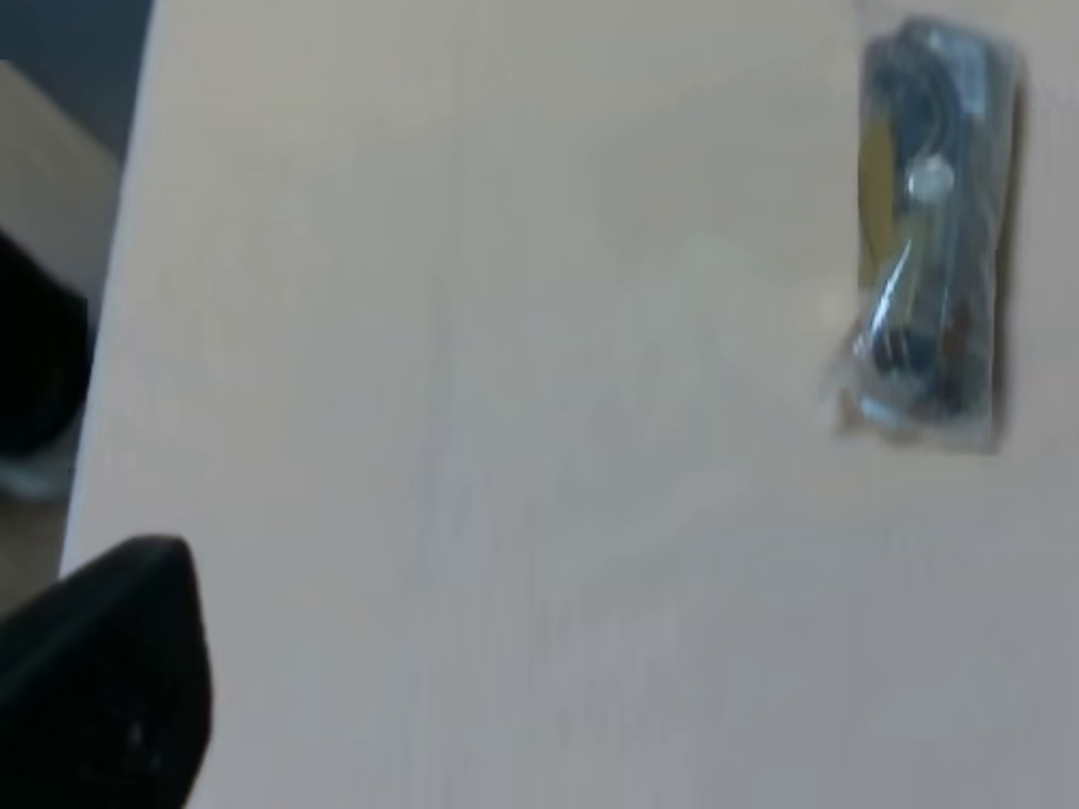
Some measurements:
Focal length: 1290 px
gripper opening for the packet: 1.6 in
approx. length of the packet: 4.6 in
